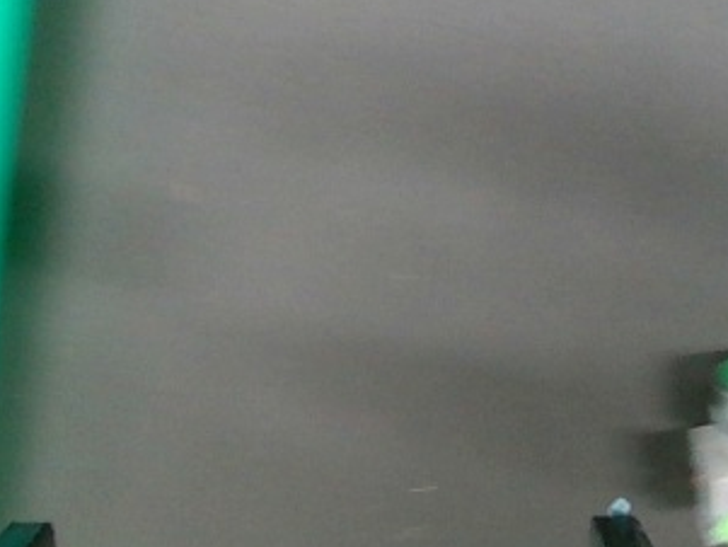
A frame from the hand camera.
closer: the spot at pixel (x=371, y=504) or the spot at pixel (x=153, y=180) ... the spot at pixel (x=153, y=180)
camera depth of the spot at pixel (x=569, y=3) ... 0.26 meters
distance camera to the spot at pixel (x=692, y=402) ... 0.32 meters
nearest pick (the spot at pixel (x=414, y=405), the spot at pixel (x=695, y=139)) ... the spot at pixel (x=695, y=139)
